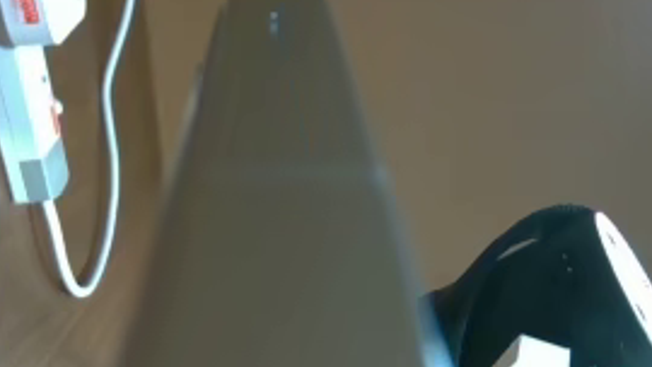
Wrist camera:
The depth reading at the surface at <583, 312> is 21 cm.
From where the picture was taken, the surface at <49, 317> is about 52 cm away.
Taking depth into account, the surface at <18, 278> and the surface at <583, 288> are 37 cm apart.
